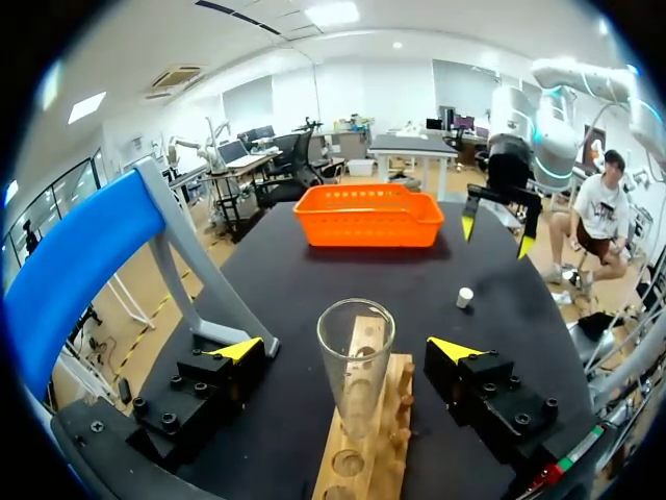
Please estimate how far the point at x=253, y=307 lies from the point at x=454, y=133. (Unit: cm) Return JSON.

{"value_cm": 499.0}

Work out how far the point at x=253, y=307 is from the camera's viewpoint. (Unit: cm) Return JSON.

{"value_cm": 34.0}

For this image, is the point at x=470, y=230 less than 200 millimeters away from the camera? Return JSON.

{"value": false}

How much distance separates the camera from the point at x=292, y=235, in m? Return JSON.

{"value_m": 0.512}

